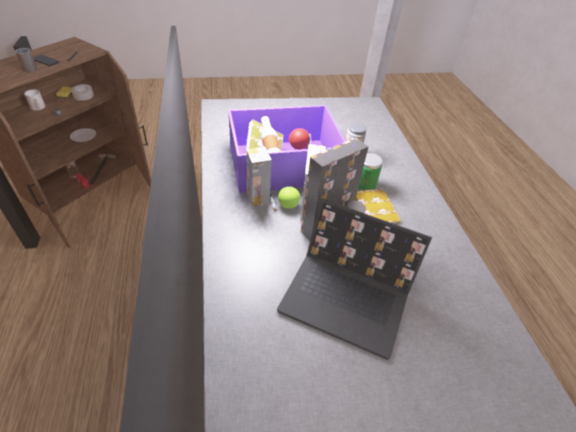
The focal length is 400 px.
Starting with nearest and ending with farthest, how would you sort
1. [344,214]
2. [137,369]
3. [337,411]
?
[137,369] < [337,411] < [344,214]

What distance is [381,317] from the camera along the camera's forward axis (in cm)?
111.5

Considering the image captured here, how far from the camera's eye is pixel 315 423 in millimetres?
920

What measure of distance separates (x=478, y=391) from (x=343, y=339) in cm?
36.2

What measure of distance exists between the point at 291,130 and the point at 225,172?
0.346 metres

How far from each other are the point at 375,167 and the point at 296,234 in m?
0.393

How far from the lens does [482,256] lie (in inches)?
99.44

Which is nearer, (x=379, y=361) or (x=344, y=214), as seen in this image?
(x=379, y=361)

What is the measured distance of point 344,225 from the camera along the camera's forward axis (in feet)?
3.839

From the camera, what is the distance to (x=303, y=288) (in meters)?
1.169

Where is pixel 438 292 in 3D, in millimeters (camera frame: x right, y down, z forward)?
(463, 235, 1202)

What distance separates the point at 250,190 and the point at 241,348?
55.8 cm

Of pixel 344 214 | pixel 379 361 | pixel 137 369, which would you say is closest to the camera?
pixel 137 369

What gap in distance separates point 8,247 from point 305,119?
193.9 cm

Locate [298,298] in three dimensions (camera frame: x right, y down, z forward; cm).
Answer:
(3.2, 23.9, 114.4)

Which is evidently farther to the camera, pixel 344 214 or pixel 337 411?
pixel 344 214

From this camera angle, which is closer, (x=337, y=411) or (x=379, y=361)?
(x=337, y=411)

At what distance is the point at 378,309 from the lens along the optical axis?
3.719 ft

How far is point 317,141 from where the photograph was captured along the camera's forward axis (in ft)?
5.673

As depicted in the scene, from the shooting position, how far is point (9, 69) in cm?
213.7

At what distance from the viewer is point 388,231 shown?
44.26 inches

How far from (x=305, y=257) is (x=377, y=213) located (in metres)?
0.343

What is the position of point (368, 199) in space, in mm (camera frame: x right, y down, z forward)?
(300, -63, 1471)
